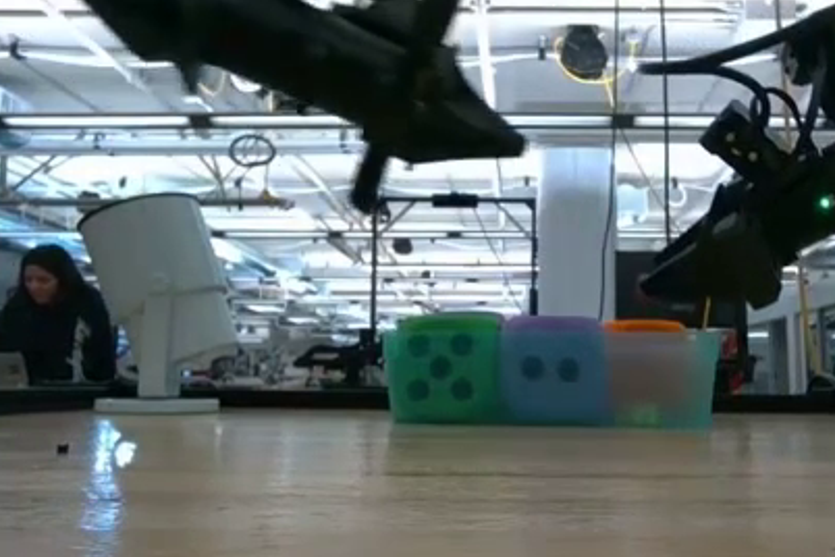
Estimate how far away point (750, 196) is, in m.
0.45
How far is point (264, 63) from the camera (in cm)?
39.8
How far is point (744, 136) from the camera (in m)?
0.42
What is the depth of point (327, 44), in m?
0.40
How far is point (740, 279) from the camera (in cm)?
40.5
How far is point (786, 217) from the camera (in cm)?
44.4
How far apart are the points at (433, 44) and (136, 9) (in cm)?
17.0
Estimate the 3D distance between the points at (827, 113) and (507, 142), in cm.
21.4
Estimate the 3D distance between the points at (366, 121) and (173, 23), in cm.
12.7
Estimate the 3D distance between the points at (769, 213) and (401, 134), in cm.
24.6
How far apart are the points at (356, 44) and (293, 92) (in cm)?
4.9
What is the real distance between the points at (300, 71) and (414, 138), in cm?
7.9
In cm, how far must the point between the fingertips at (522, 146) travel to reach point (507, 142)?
1.6
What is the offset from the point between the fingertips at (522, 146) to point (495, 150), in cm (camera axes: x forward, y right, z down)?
-0.9, -1.8, 0.5
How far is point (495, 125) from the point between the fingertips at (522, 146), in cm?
2.7
